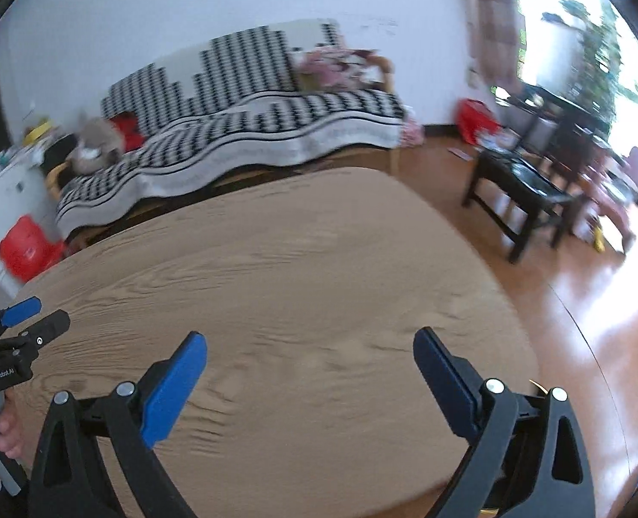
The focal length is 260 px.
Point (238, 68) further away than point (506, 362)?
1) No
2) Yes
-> 2
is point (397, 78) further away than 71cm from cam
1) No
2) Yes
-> 2
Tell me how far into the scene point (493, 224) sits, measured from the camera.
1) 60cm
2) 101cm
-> 2
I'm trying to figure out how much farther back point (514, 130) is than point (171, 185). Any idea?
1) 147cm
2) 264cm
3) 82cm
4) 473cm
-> 3
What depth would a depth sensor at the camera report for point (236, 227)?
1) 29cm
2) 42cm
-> 2
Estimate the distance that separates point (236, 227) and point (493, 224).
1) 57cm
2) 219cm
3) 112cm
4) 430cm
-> 3
